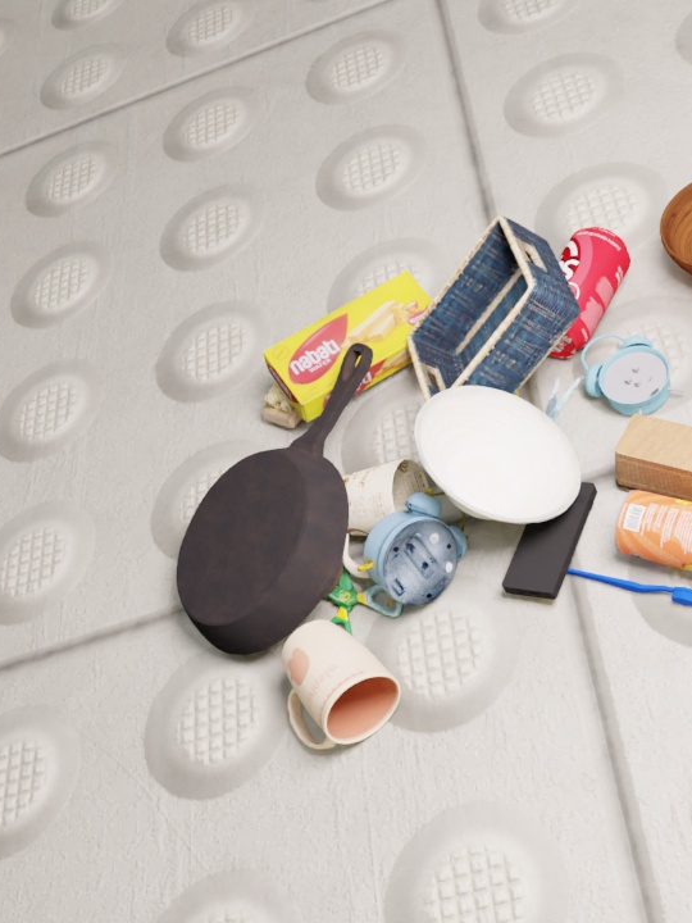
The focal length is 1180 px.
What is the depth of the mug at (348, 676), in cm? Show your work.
Edges: (327, 619), (327, 750)
Actual size ≈ 12.5 cm
Size in the image = 750 − 619 = 131 px
Depth = focal length × actual size ÷ size in the image = 1180 × 12.5 ÷ 131 = 112.6 cm
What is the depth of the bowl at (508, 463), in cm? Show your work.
Edges: (415, 454), (577, 454)
Actual size ≈ 16.1 cm
Size in the image = 577 − 415 = 162 px
Depth = focal length × actual size ÷ size in the image = 1180 × 16.1 ÷ 162 = 117.3 cm
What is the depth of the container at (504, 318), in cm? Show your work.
Edges: (544, 239), (428, 397)
Actual size ≈ 20.9 cm
Size in the image = √((544 − 428)² + (397 − 239)²) = 196 px
Depth = focal length × actual size ÷ size in the image = 1180 × 20.9 ÷ 196 = 125.8 cm
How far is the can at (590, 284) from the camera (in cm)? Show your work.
Edges: (614, 232), (548, 355)
Actual size ≈ 15.4 cm
Size in the image = √((614 − 548)² + (355 − 232)²) = 140 px
Depth = focal length × actual size ÷ size in the image = 1180 × 15.4 ÷ 140 = 129.8 cm
